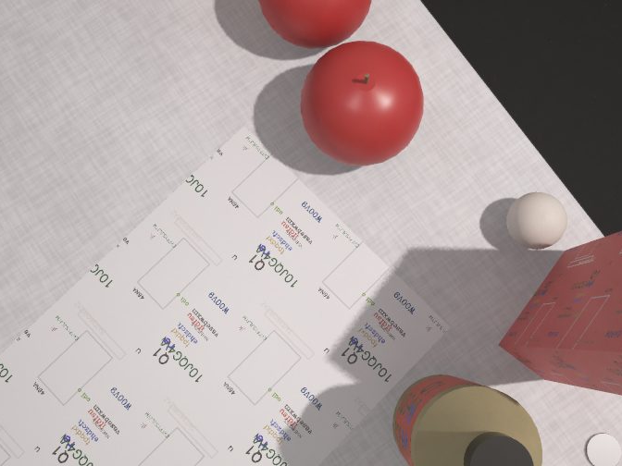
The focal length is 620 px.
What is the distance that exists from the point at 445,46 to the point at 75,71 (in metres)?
0.281

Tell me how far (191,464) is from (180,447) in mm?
13

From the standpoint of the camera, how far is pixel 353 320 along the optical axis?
0.441m

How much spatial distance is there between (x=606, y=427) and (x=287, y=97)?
0.327m

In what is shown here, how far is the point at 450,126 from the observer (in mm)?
464

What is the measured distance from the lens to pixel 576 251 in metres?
0.419

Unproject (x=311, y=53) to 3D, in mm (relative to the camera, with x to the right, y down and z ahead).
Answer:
(0, -137, 474)

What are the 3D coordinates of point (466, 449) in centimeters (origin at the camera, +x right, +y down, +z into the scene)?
(7.6, 10.7, 30.6)

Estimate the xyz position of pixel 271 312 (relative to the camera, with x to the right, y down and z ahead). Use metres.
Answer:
(-0.028, 0.057, 0.443)

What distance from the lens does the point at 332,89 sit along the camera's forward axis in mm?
392

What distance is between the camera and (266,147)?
462mm

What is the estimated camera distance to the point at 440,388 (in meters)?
0.360

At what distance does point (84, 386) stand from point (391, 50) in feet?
1.015

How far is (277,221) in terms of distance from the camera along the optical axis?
1.488 feet

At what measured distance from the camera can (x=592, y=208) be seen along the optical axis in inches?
52.26

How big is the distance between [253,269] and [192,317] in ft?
0.177

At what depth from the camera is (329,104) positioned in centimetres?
39.3

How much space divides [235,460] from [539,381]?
0.712 ft
